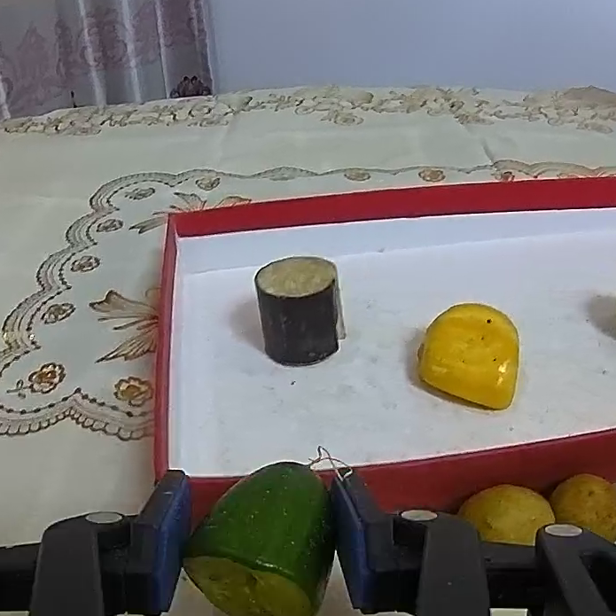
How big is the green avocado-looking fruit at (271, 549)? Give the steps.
Actual span ≈ 3.4 cm
Opposite edges: (224, 612), (322, 484)
Span in the image = √((322 − 224)² + (612 − 484)²) = 161 px
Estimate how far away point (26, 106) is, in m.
0.979
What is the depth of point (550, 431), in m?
0.233
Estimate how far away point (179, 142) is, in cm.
53.4
